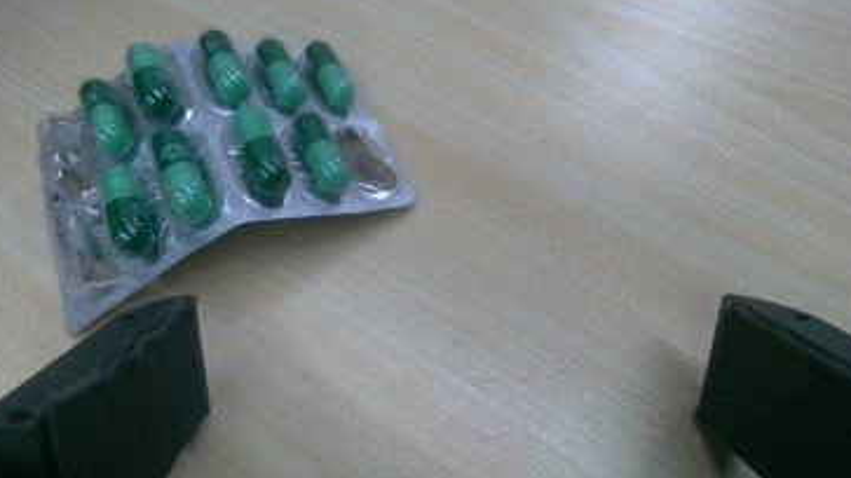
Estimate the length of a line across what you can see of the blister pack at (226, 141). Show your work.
Real size ≈ 7.3 cm
Edges: (46, 211), (355, 92)
Size in pixels = √((355 - 46)² + (211 - 92)²) = 331 px
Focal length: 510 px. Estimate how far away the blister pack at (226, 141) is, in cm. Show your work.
Distance from the camera = focal length · real size / size in pixels = 510 · 7.3 / 331 = 11.2 cm
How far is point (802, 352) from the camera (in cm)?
6.4
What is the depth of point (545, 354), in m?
0.101
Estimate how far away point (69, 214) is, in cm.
10.7
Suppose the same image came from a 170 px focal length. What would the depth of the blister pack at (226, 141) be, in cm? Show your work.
Distance from the camera = focal length · real size / size in pixels = 170 · 7.3 / 331 = 3.7 cm
